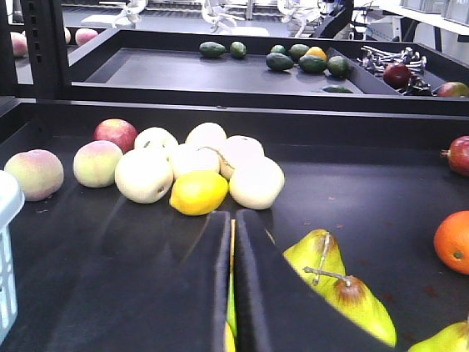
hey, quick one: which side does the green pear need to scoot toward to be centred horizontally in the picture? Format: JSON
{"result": "left"}
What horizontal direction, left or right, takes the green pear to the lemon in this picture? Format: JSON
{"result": "left"}
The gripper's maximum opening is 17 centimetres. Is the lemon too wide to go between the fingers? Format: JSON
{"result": false}
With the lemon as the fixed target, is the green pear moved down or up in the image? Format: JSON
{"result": "up"}
